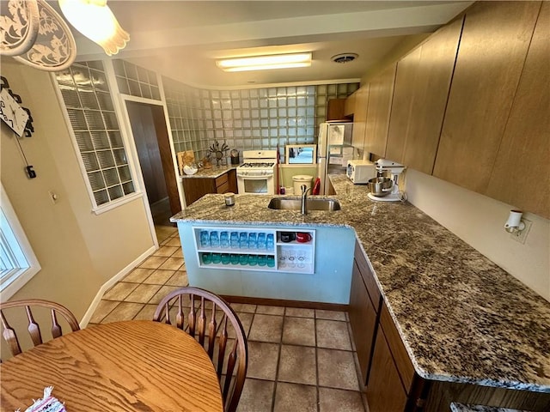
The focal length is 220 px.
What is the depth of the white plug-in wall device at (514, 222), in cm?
96.0
